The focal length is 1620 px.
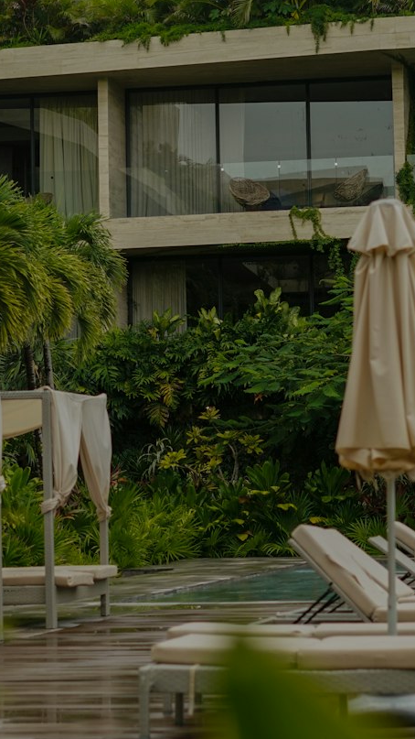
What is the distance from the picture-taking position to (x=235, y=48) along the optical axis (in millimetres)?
27652

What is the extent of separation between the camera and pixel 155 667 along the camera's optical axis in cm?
761

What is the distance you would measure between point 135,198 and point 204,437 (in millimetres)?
5901

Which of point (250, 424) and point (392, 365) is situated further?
point (250, 424)

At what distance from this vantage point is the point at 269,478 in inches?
935

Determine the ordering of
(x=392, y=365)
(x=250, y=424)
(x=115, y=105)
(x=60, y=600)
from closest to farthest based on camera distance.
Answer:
(x=392, y=365), (x=60, y=600), (x=250, y=424), (x=115, y=105)

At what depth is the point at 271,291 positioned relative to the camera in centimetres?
2843

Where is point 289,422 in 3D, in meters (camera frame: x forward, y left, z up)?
(24.01, -1.21, -0.78)

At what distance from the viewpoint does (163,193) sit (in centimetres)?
2863

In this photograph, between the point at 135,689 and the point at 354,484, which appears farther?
the point at 354,484

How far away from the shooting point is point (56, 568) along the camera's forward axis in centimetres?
1471

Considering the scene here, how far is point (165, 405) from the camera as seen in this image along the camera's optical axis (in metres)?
25.2

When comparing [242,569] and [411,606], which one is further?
[242,569]

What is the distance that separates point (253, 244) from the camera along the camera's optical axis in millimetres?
27626

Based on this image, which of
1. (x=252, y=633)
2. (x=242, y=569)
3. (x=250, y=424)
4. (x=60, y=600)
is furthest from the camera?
(x=250, y=424)

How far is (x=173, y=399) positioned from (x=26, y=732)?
17093 millimetres

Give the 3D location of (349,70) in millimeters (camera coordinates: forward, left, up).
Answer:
(28811, -2539, 5342)

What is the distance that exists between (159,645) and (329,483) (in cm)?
1590

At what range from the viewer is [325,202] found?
27.3 meters

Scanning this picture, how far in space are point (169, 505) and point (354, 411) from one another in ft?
50.2

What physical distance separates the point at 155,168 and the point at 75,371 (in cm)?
503

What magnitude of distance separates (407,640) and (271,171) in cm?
2031

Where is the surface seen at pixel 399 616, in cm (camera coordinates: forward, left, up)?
(945, -112, -144)
